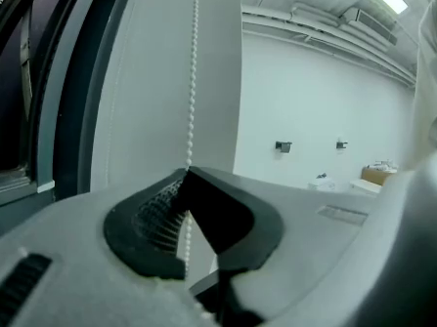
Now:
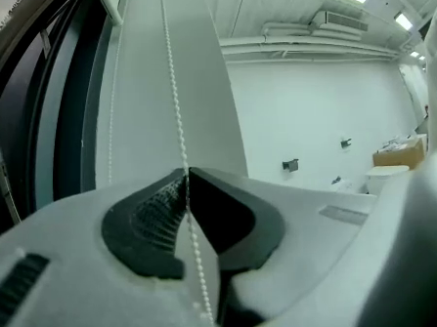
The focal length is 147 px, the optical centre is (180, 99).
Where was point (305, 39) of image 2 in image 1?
[331, 30]
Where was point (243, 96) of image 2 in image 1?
[256, 68]
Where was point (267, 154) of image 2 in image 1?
[262, 131]
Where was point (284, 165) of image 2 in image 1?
[277, 145]
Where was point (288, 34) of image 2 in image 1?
[316, 20]
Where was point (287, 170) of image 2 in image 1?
[279, 150]
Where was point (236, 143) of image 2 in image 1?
[235, 45]
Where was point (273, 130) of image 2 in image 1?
[275, 109]
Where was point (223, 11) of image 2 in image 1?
out of view
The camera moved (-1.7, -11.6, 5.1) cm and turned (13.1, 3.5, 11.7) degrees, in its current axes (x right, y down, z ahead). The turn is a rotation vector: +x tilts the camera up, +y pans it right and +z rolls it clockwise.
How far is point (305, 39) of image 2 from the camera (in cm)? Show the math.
Match in image 1: (331, 30)
Lens distortion: too large to triangulate
Estimated depth ≈ 147.1 cm
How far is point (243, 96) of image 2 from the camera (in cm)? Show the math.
Match in image 1: (256, 68)
Lens distortion: too large to triangulate
Estimated depth ≈ 175.7 cm
